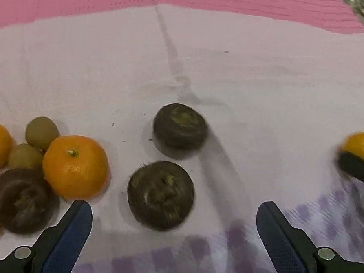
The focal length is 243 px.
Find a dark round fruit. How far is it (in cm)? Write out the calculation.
Position in the image: (160, 196)
Edge pixels: (150, 163), (172, 229)
Size in pixels = √((172 − 150)² + (229 − 163)²) = 70 px
True size ≈ 4.2 cm
Distance = focal length × true size ÷ size in pixels = 243 × 4.2 ÷ 70 = 14.6 cm
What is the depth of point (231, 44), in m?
0.244
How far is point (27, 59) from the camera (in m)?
0.194
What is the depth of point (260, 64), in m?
0.236
